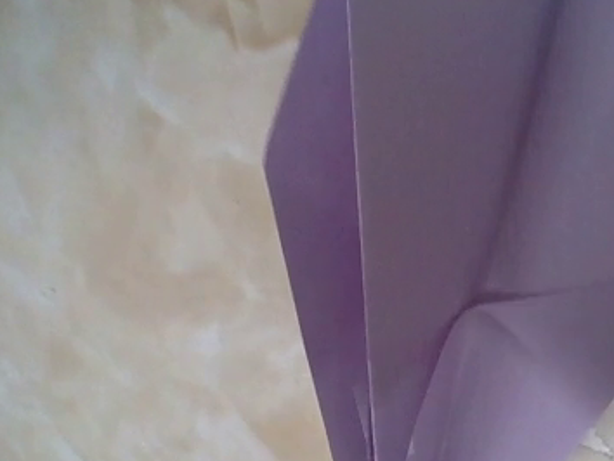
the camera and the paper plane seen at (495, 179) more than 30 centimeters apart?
no
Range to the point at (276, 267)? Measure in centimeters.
18.5 centimeters
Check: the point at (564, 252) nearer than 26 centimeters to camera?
yes
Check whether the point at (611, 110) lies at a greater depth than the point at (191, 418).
no
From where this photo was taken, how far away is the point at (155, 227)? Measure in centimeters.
21.0 centimeters
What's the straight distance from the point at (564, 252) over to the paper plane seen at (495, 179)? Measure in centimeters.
2.1 centimeters
